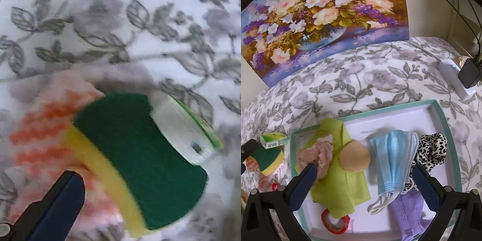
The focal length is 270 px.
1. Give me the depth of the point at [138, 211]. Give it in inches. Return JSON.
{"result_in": 6.1}
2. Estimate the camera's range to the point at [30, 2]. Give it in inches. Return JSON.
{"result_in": 12.5}
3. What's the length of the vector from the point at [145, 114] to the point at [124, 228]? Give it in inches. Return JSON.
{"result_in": 3.8}
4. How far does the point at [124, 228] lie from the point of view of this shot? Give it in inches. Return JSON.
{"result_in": 8.2}
